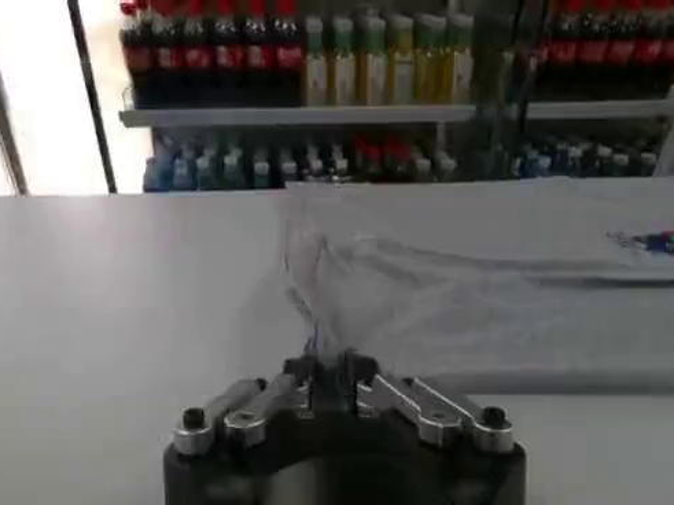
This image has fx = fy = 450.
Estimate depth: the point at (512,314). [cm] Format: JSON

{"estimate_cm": 27.0}

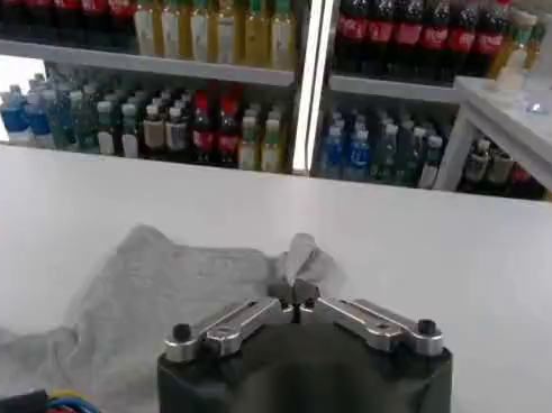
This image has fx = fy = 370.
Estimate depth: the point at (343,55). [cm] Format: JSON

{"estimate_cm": 99.5}

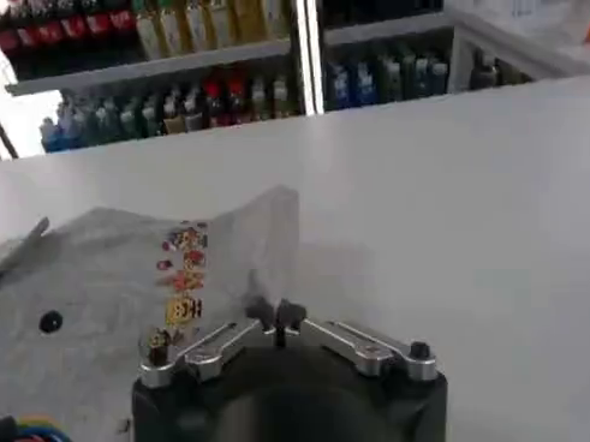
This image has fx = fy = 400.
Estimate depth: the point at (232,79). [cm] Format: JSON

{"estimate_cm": 127.5}

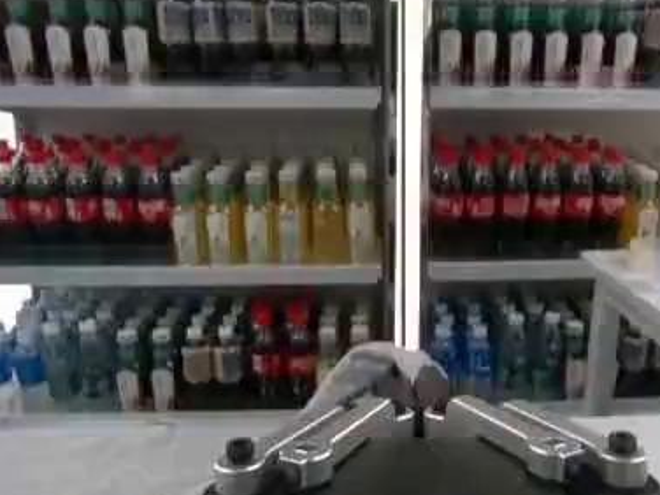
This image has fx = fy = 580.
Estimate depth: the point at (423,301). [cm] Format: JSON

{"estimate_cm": 116.1}

